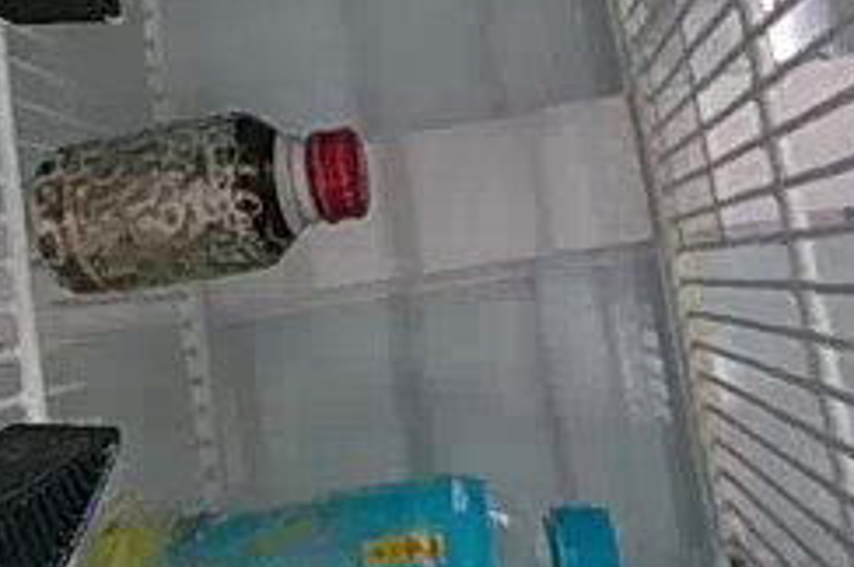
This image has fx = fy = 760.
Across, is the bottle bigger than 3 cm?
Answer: Yes
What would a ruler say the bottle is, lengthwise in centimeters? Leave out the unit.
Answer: 13.1
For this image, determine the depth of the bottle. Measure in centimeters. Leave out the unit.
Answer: 28.7
